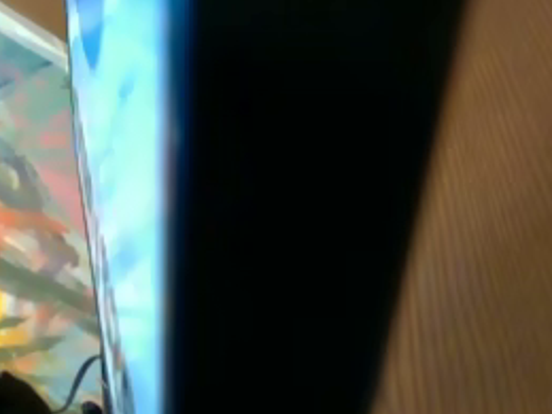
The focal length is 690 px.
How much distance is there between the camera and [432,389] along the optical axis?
36.8cm

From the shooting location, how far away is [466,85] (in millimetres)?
483

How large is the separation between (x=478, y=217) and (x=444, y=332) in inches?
2.68

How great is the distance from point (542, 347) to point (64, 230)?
90.1cm

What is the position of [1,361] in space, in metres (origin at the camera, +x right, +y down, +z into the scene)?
(-0.574, 0.329, 1.364)

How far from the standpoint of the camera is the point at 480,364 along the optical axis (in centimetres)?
35.3

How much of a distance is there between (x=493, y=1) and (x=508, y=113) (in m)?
0.112

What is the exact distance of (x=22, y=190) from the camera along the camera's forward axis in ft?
3.439

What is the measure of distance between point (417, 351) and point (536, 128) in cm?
13.7

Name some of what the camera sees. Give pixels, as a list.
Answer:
- phone (289, 226)

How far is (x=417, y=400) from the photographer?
0.371m

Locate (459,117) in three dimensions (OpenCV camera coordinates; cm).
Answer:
(11.0, -5.5, 46.8)

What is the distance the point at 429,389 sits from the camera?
1.207 feet

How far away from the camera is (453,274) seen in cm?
40.0

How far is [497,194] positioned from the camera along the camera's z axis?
40.9 cm
